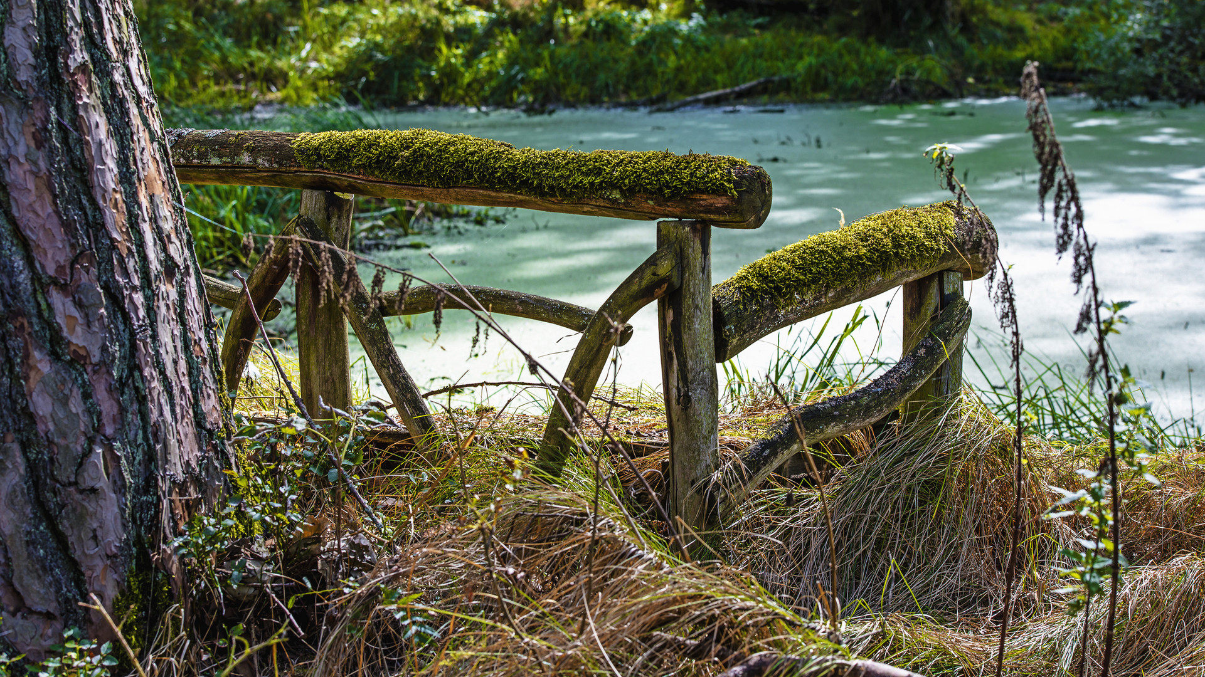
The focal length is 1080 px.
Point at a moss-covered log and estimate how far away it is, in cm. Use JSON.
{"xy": [480, 172], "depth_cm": 257.6}
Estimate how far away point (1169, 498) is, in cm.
286.8
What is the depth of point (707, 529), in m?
2.712
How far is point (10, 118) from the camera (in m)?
2.113
